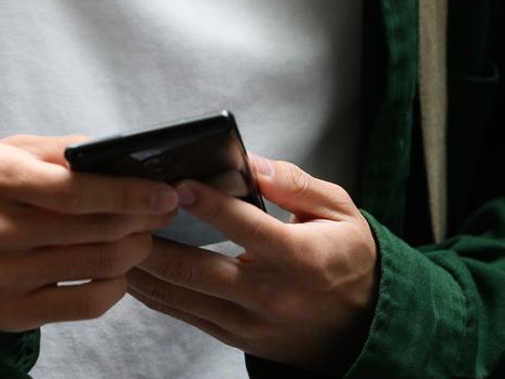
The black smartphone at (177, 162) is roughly 63 mm across.
